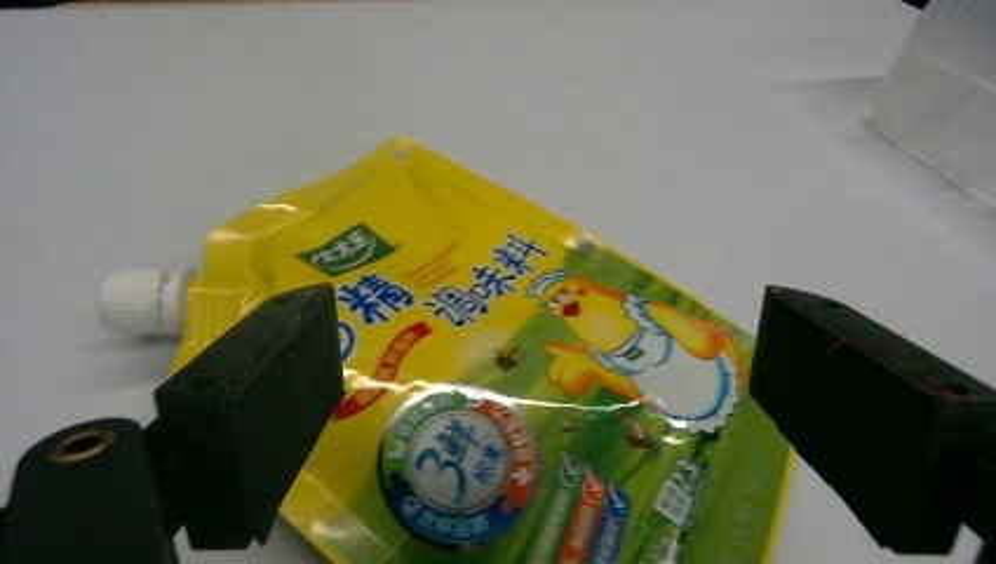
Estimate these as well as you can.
Q: I'm wondering whether the white cap is less wide than 3.8 cm.
A: Yes
